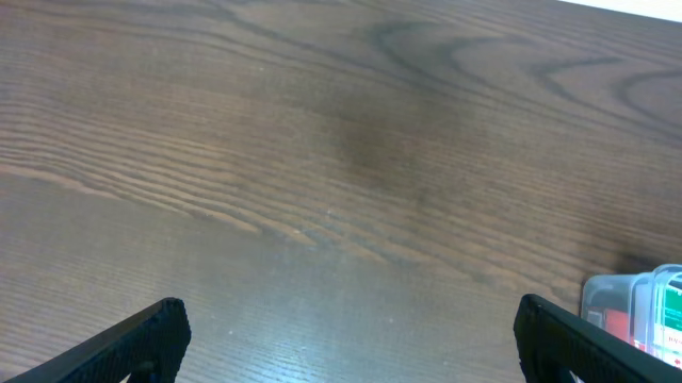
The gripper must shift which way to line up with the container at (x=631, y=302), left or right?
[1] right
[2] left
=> 1
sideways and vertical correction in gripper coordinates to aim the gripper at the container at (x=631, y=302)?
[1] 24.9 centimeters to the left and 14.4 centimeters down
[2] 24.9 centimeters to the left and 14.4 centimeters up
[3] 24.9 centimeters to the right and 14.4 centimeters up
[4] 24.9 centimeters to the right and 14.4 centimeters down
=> 4
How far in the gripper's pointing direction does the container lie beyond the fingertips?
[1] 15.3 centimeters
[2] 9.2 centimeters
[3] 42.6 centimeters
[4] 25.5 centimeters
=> 1
